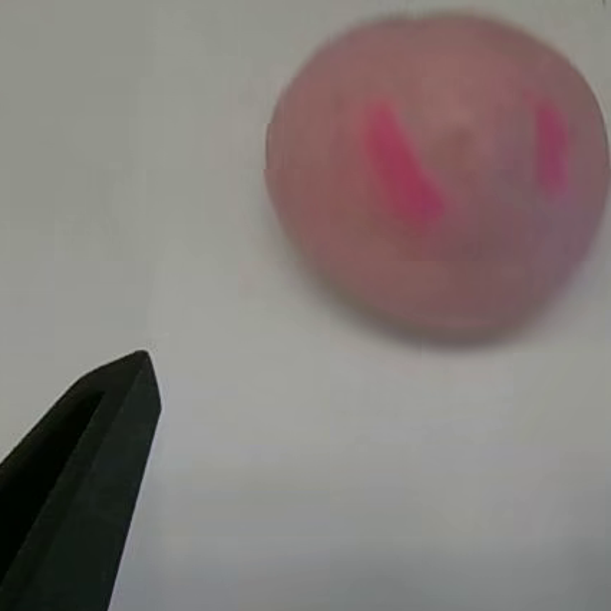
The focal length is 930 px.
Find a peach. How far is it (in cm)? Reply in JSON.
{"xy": [438, 174], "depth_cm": 15.7}
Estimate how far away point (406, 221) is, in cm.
16.0
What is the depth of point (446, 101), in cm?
15.8
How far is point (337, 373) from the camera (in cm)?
19.7
